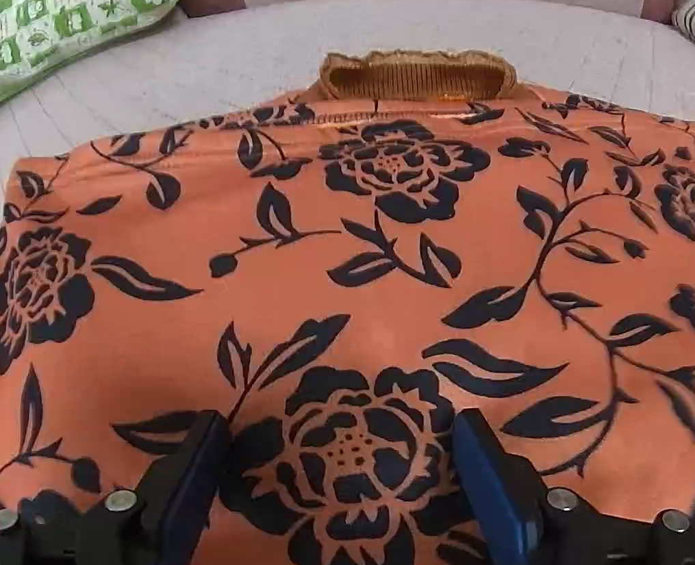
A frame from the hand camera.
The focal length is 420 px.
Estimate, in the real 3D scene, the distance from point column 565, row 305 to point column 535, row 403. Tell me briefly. About 41 mm apart.
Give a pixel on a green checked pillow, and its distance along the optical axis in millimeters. column 30, row 38, 319 mm
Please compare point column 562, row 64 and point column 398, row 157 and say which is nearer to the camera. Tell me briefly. Should be point column 398, row 157.
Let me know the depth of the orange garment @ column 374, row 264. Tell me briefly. Around 149 mm.
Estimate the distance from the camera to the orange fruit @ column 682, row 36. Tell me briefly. There isn't an orange fruit in this view.
